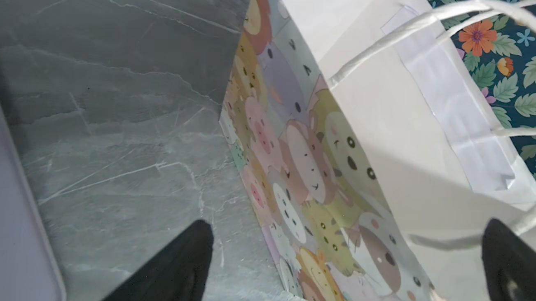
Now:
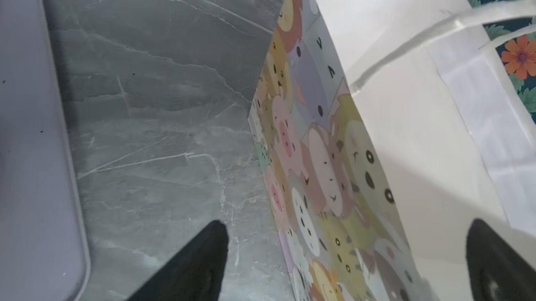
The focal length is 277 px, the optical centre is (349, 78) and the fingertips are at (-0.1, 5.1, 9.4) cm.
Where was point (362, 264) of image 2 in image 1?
[348, 241]
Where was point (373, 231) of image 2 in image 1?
[357, 208]
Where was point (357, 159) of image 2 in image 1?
[339, 146]
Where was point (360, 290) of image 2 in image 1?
[348, 264]
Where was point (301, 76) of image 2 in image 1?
[275, 77]
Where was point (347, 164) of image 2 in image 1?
[328, 153]
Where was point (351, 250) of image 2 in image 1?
[336, 230]
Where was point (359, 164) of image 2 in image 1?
[341, 150]
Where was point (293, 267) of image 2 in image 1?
[280, 259]
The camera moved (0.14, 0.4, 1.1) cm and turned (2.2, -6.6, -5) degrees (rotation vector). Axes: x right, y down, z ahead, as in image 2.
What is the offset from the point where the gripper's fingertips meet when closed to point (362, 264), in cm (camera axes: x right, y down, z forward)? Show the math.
In image 1: (348, 241)
Lens distortion: small
With the camera's turn undone = (348, 241) rotated by (-2.2, 6.6, 5) degrees = (365, 257)
Shift in y = 257 - 264 = -7 px, too small to triangulate
Depth by eye ≈ 15.0 cm
Right of the camera ≈ 0.7 cm
Down from the camera ≈ 9.5 cm
From the fingertips = (right, down, depth) - fingertips = (0.7, 9.5, 15.0) - (-0.1, 5.1, 9.4) = (0.8, 4.4, 5.6) cm
Would closing now pinch that exact spot? no
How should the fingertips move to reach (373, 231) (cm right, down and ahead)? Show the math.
In image 1: (357, 208)
Lens distortion: small
With the camera's turn undone = (357, 208) rotated by (-2.2, 6.6, 5) degrees = (377, 224)
Shift in y = 224 - 231 = -7 px, too small to triangulate
Depth by eye ≈ 13.3 cm
Right of the camera ≈ 1.2 cm
Down from the camera ≈ 6.9 cm
From the fingertips = (right, down, depth) - fingertips = (1.2, 6.9, 13.3) - (-0.1, 5.1, 9.4) = (1.3, 1.8, 3.9) cm
Would closing now pinch that exact spot? no
